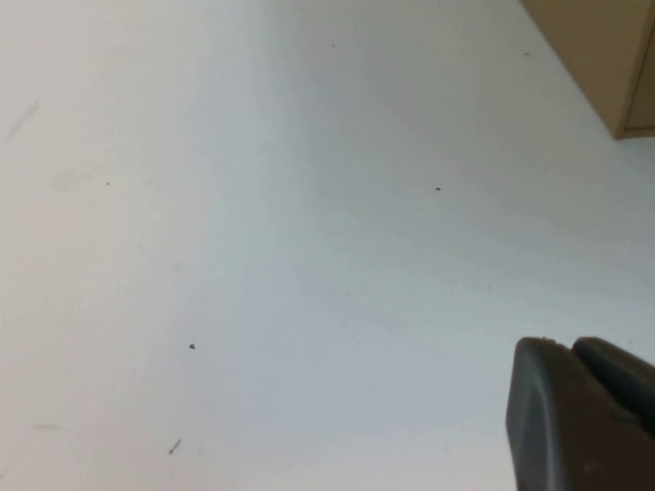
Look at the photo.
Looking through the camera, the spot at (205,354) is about 29.3 centimeters away.
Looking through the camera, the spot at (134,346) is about 30.2 centimeters away.
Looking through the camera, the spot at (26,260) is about 35.9 centimeters away.
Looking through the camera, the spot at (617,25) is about 37.9 centimeters away.
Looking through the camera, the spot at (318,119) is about 44.9 centimeters away.
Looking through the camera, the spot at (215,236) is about 35.9 centimeters away.
